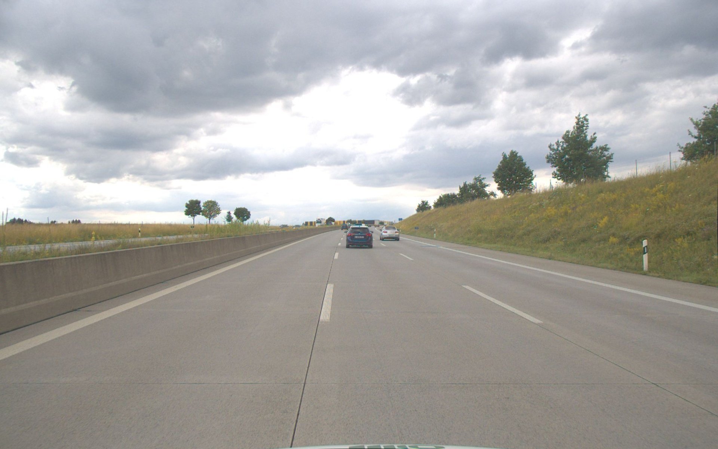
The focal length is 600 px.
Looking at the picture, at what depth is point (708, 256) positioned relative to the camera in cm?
2246

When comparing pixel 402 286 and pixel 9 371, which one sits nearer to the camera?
pixel 9 371

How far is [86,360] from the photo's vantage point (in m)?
6.70

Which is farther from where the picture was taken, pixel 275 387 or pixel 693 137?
pixel 693 137

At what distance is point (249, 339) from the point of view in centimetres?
796

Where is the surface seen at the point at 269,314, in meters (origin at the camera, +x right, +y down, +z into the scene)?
(-1.62, 1.50, 10.21)

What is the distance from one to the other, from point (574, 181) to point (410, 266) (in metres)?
41.8

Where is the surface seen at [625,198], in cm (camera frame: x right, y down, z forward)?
(1752, -140, 4061)

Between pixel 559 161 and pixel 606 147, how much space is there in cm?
526

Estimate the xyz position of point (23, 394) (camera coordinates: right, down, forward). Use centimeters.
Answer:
(-304, 147, 537)

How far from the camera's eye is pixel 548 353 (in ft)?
23.6

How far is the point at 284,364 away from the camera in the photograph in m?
6.60

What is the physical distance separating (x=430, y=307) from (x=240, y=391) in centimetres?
620

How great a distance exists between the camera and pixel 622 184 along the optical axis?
46.6 metres

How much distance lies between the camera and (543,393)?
560 cm

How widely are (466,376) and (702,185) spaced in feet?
106

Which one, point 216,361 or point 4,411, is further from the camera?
point 216,361

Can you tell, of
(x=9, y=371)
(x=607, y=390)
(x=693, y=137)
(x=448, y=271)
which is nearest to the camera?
(x=607, y=390)

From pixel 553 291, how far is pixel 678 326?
482 cm

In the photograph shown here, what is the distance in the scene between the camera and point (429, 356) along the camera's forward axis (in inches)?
282

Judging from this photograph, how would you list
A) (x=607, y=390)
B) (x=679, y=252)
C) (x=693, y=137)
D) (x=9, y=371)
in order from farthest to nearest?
(x=693, y=137)
(x=679, y=252)
(x=9, y=371)
(x=607, y=390)

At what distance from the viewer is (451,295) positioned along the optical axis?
13316mm

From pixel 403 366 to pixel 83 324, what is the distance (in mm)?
5359
